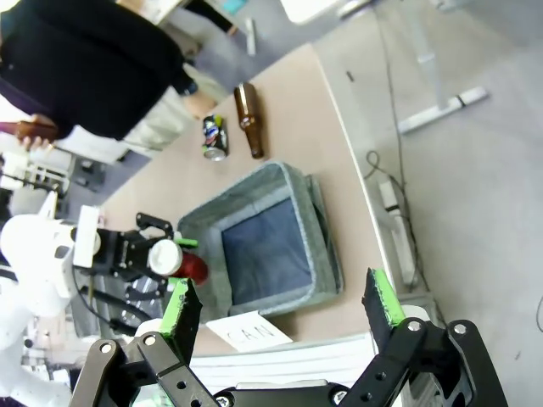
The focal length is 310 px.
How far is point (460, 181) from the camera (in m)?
1.136
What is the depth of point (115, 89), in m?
0.799
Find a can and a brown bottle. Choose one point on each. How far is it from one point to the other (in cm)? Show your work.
Can: pixel (215, 146), depth ≈ 68.7 cm
Brown bottle: pixel (246, 97), depth ≈ 65.2 cm
Offset across the image ≈ 12.6 cm
Depth offset = 68.7 - 65.2 = 3.5 cm
Straight-line distance = √(offset across the image² + depth offset²) = √(12.6² + 3.5²) = 13.1 cm
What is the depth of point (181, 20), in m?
2.571
